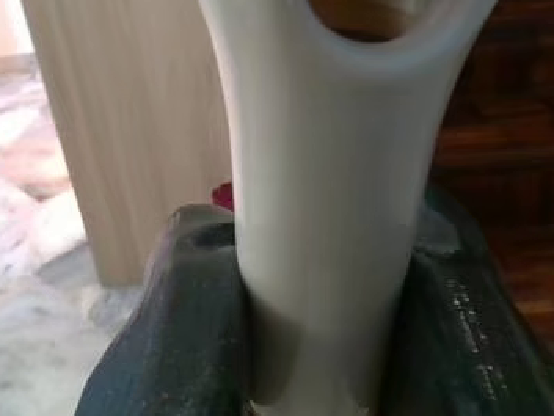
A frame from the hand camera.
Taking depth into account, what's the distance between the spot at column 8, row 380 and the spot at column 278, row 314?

roughly 1294 mm

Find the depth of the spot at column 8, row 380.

roughly 1221 mm

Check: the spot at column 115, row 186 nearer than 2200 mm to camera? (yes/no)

yes

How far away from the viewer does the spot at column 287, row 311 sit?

roughly 77 mm

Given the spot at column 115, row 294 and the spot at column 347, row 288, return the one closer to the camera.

the spot at column 347, row 288

